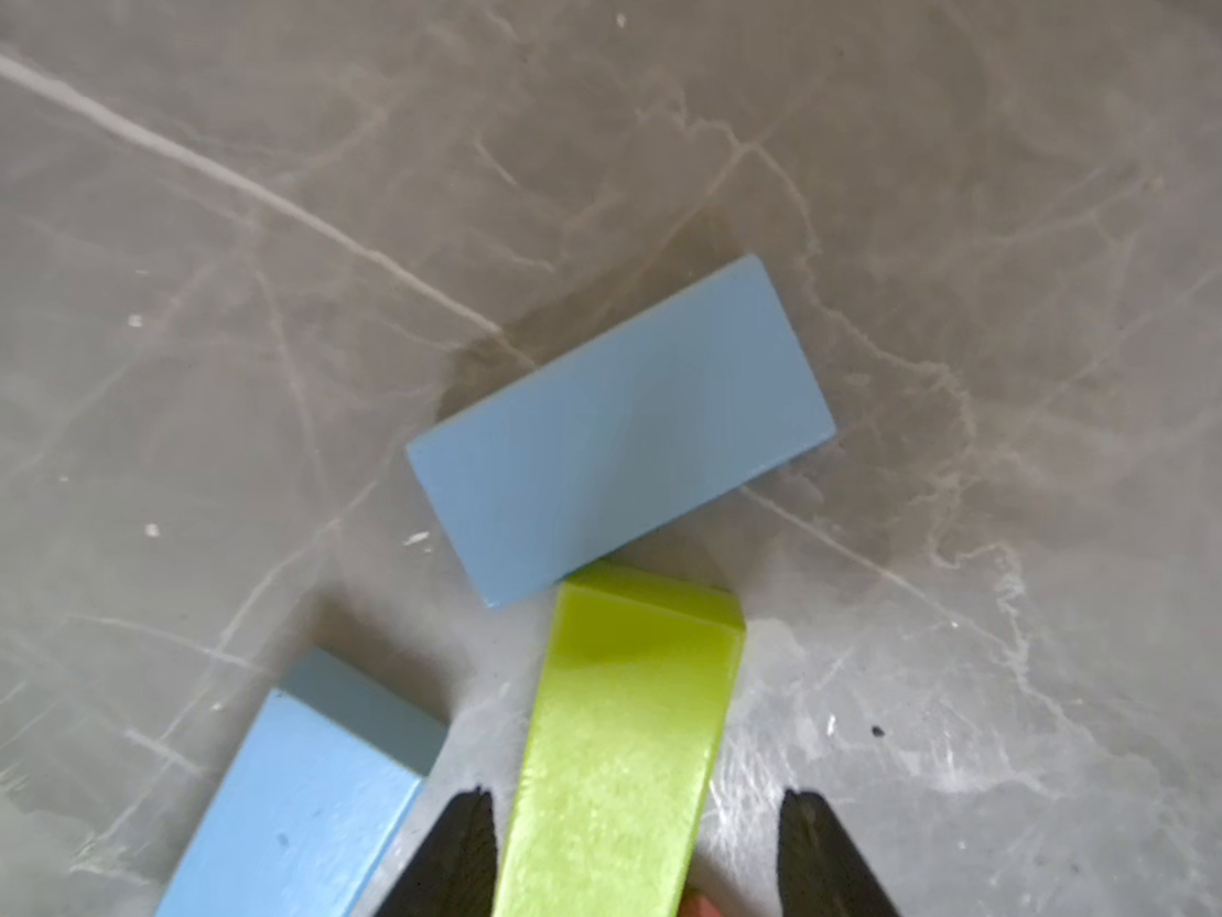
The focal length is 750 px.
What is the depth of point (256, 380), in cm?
13.0
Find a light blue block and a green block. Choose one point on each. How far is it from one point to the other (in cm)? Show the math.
Light blue block: pixel (676, 408), depth ≈ 11.4 cm
Green block: pixel (638, 673), depth ≈ 11.2 cm
Offset across the image ≈ 3.8 cm
Depth offset = 11.4 − 11.2 = 0.2 cm
Distance = √(offset across the image² + depth offset²) = √(3.8² + 0.2²) = 3.8 cm
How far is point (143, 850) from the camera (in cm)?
14.1
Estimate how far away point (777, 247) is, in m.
0.125
